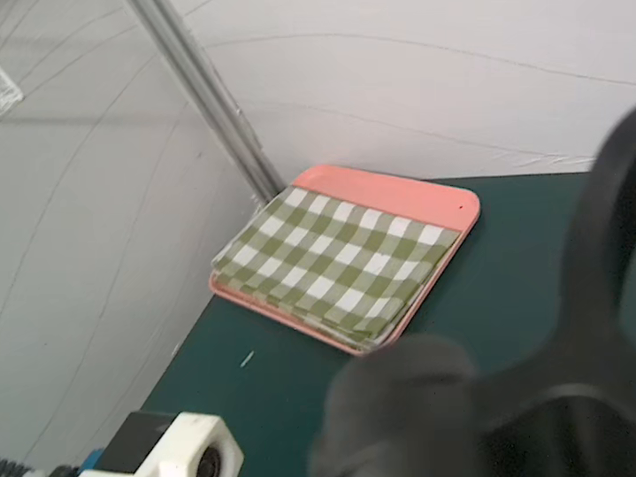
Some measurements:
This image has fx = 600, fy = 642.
Work out how far point x=184, y=431 is from the camera's viewpoint. Use a full sentence. Seen from the camera, point x=184, y=431 lies at a depth of 27.8 centimeters.
Is point x=578, y=44 less than 110 centimeters from the camera? Reply YES or NO. YES.
distance from point x=319, y=188 to point x=350, y=318? Use a full sentence. The segment joining point x=319, y=188 and point x=350, y=318 has a length of 22.8 centimeters.
Point x=319, y=188 or point x=504, y=150: which one is farther away from the camera? Use a full sentence. Depth comparison of point x=319, y=188 and point x=504, y=150: the farther is point x=319, y=188.
depth of point x=134, y=90
Tell me briefly. The camera is separated from point x=134, y=90 by 75.1 centimeters.
Point x=256, y=223 nearer to the lens than point x=350, y=318? Reply YES or NO. NO.
If you measured straight from point x=256, y=223 to point x=578, y=44 with a ruler, what would you get? Use a full sentence. The segment joining point x=256, y=223 and point x=578, y=44 has a length of 45.2 centimeters.
